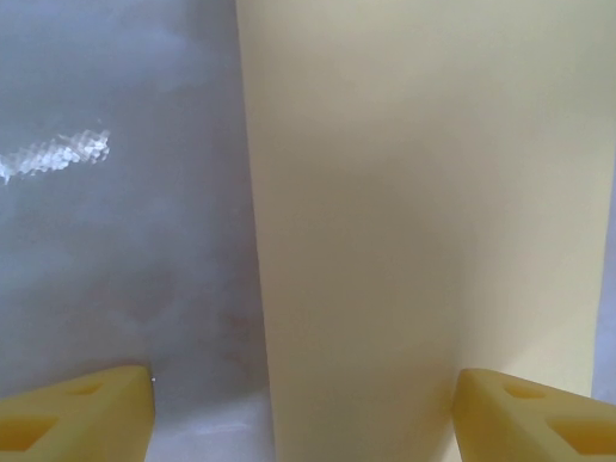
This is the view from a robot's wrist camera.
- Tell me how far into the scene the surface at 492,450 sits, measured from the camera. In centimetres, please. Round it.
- About 8 cm from the camera.
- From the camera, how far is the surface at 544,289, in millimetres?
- Its depth is about 111 mm.
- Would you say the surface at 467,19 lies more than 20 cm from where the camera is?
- no
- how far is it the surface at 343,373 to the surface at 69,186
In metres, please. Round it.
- 0.06 m
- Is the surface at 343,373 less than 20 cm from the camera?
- yes
